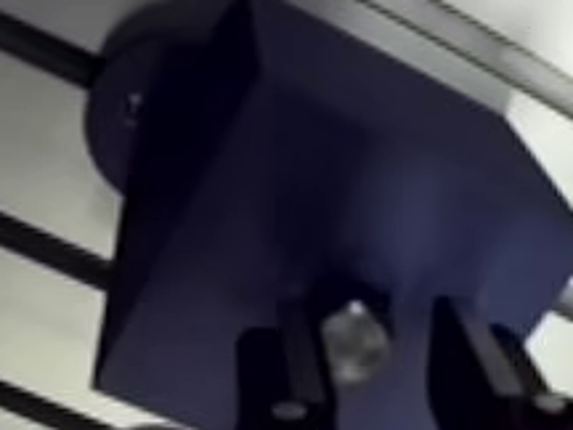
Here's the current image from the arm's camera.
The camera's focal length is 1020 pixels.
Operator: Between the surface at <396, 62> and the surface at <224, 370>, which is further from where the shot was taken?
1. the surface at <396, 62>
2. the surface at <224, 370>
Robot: 1. the surface at <396, 62>
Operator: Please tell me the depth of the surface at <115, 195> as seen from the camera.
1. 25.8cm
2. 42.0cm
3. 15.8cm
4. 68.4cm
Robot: 1. 25.8cm
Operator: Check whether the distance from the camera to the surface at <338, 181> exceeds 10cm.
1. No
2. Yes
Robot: 2. Yes
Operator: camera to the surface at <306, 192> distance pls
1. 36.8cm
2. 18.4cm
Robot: 2. 18.4cm
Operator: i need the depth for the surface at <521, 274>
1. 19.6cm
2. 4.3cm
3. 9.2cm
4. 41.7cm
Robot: 1. 19.6cm
